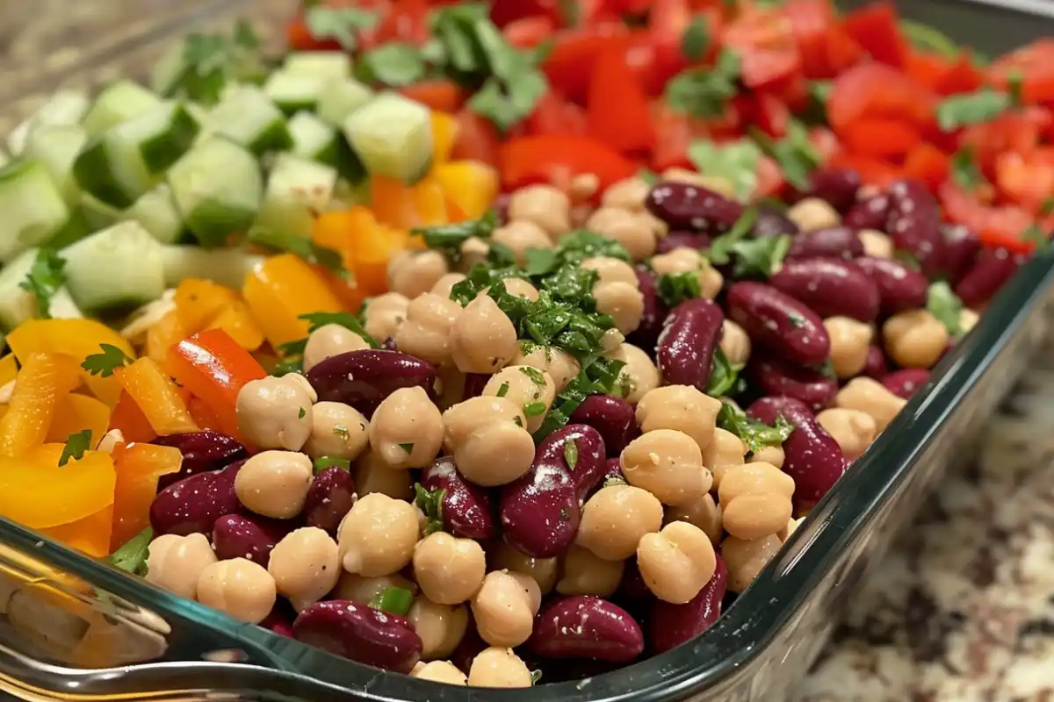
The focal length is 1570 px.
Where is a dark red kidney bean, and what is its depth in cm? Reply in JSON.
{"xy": [359, 633], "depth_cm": 17.3}
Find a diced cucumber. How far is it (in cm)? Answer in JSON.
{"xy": [216, 189], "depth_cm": 24.9}
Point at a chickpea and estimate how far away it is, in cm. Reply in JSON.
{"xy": [666, 466], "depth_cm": 18.9}
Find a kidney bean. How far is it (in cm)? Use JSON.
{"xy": [552, 491], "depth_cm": 18.3}
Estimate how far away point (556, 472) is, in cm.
18.5
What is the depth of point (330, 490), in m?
0.187
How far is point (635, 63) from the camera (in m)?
0.299
